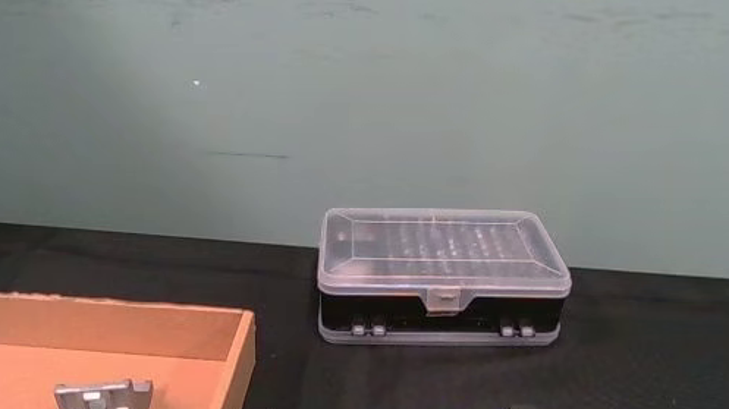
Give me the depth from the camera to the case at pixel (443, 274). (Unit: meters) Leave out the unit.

0.356

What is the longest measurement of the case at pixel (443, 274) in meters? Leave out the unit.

0.156

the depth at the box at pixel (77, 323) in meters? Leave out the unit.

0.346

